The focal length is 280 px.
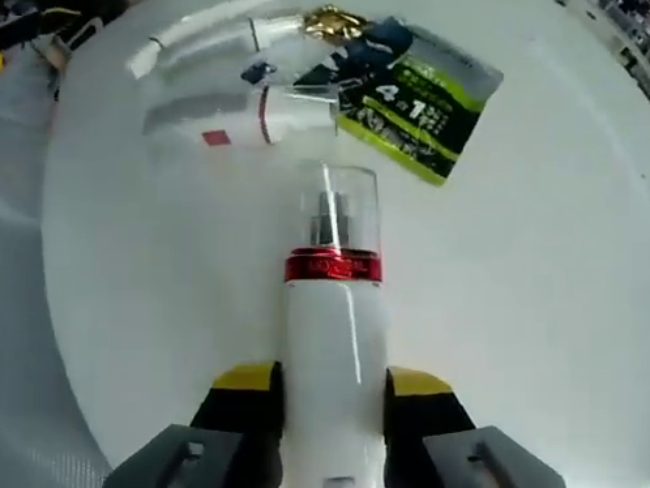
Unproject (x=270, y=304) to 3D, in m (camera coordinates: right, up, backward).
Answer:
(-0.027, -0.030, -0.133)

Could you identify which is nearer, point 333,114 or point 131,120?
point 333,114

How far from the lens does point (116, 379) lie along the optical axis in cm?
11.9

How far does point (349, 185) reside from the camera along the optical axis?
14.9 cm

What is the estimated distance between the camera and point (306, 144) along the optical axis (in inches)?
6.19

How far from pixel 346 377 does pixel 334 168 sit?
11.0 centimetres

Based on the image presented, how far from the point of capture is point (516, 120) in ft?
0.549

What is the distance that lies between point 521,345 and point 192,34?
1.162 feet

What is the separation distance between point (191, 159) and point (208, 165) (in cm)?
1.5

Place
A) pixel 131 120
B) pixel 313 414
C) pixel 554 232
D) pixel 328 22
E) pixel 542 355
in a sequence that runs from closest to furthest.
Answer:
pixel 313 414 < pixel 542 355 < pixel 554 232 < pixel 131 120 < pixel 328 22

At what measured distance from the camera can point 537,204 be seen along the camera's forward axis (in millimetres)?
148

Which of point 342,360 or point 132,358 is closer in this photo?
point 342,360

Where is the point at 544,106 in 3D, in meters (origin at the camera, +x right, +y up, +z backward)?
(0.208, 0.133, -0.176)

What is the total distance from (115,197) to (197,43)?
5.16 inches

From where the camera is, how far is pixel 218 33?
0.156 m

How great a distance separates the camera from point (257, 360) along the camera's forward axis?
12.6 centimetres

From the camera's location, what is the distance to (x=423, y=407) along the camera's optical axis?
0.072m

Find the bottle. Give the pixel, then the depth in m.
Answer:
[333, 389], 0.084 m
